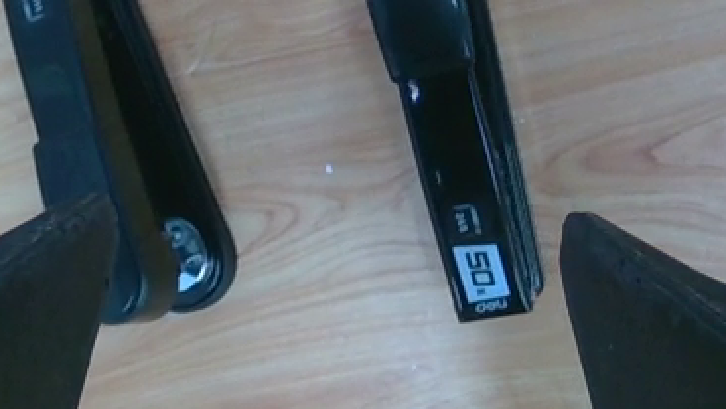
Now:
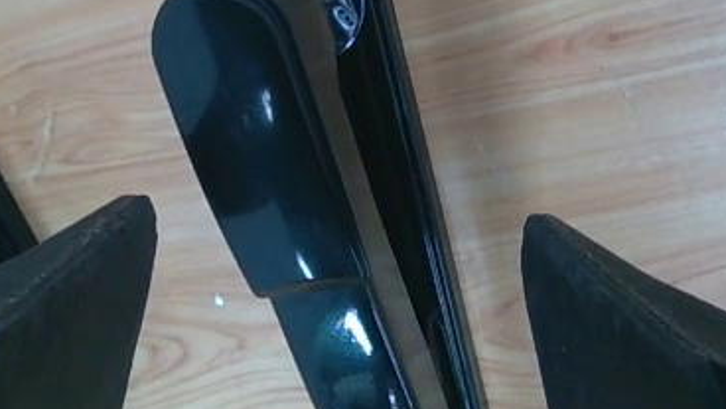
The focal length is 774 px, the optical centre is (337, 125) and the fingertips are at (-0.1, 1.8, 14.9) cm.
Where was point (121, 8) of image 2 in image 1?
out of view
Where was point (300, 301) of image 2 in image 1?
[422, 87]
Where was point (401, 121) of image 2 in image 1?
[479, 10]
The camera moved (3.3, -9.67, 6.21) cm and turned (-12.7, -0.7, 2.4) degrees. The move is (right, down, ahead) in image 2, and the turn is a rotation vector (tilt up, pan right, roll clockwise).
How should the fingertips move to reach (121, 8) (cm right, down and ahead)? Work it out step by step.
Match in image 1: out of view, so can't triangulate
Depth by eye ~ 20.0 cm
Right of the camera = (x - centre x) * depth / focal length = (121 - 337) * 20.0 / 774 = -5.6 cm
Down from the camera = (y - centre y) * depth / focal length = (8 - 125) * 20.0 / 774 = -3.0 cm
Offset = (right, down, depth) - fingertips = (-5.6, -3.0, 20.0) - (-0.1, 1.8, 14.9) = (-5.5, -4.8, 5.1) cm
Between the fingers? no
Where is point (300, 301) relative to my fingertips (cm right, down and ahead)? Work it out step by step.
Match in image 1: (422, 87)
Lens distortion: small
With the camera's turn undone = (422, 87) rotated by (12.7, 0.7, -2.4) degrees = (430, -94)
Disparity in y = -94 - 301 = -395 px
Pixels from centre = -94 - 125 = -219 px
Depth = (focal length * move down - pixels from centre * move ahead) / disparity = (774 * (-9.67) - (-219) * 6.21) / (-395) = (-7484.58 - (-1359.99)) / (-395) = -6124.59 / (-395) = 15.5 cm
Right of the camera = (x - centre x) * depth / focal length = (300 - 337) * 15.5 / 774 = -0.7 cm
Down from the camera = (y - centre y) * depth / focal length = (301 - 125) * 15.5 / 774 = 3.5 cm
Offset = (right, down, depth) - fingertips = (-0.7, 3.5, 15.5) - (-0.1, 1.8, 14.9) = (-0.6, 1.7, 0.6) cm
Between the fingers? maybe
